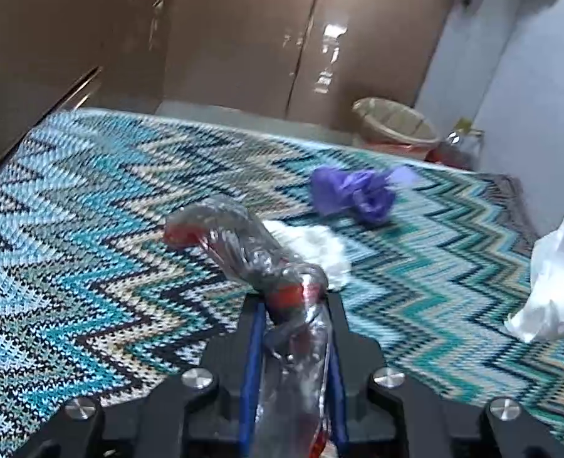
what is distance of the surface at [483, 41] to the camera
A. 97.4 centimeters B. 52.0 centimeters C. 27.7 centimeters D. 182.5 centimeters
A. 97.4 centimeters

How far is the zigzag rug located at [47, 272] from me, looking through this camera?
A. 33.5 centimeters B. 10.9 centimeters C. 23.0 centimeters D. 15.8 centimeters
C. 23.0 centimeters

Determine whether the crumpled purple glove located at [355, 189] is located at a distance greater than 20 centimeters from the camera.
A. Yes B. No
A. Yes

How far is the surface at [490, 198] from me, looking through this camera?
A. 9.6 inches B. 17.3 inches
B. 17.3 inches

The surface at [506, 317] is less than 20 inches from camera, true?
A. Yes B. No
A. Yes

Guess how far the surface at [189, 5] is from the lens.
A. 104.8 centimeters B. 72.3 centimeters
A. 104.8 centimeters

